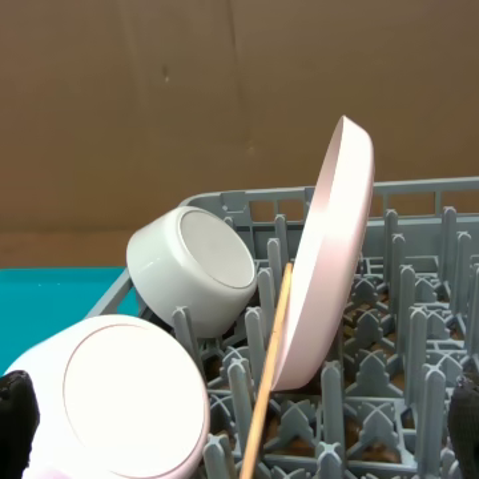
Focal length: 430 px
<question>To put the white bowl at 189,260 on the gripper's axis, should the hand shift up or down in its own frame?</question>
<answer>down</answer>
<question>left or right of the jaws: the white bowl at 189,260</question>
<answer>left</answer>
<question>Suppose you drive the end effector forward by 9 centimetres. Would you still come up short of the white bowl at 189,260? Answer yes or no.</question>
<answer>yes</answer>
